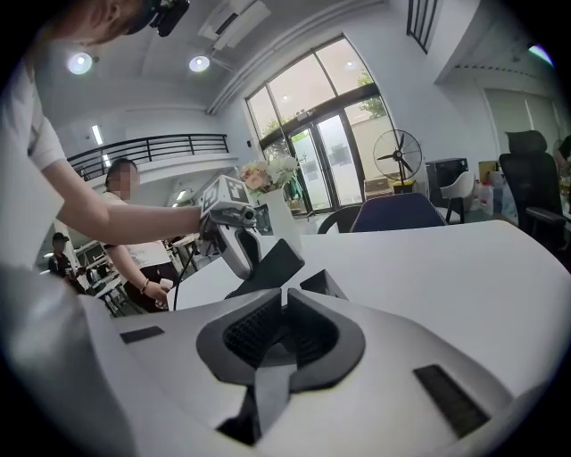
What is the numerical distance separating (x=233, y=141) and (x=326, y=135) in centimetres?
319.6

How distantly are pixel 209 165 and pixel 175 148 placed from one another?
1185mm

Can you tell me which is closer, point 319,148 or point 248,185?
point 248,185

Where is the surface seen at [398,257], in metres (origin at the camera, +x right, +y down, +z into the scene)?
(0.282, 0.081, 0.277)

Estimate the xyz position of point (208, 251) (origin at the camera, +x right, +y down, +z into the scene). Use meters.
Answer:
(-0.154, 0.052, 0.244)

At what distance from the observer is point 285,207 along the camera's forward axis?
46.9 cm

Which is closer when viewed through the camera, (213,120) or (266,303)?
(266,303)

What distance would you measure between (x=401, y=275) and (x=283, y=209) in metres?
0.386

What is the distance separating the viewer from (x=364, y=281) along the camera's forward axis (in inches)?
10.11

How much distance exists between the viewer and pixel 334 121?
8.898ft

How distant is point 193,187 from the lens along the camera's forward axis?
15.540 ft

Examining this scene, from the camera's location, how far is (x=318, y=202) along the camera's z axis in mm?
3759

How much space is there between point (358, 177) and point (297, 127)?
2.051 meters

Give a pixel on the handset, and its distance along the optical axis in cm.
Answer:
(269,267), 17.0 cm

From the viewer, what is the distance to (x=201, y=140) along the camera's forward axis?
3601 millimetres

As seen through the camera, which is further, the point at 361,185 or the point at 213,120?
the point at 213,120

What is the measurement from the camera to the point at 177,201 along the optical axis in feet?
15.692

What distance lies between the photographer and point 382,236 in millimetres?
398
